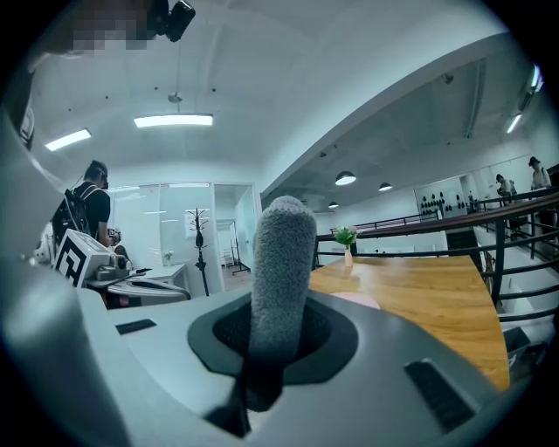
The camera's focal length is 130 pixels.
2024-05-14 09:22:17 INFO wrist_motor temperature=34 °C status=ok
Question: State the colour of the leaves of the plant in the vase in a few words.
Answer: Green

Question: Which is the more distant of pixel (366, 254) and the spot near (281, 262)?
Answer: Pixel (366, 254)

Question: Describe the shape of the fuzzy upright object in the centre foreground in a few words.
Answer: Upright cylinder with a rounded top

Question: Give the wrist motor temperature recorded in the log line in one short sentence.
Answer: The wrist motor temperature was 34 °C.

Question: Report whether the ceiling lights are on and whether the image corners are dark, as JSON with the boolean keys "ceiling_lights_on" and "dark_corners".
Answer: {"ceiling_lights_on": true, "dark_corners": true}

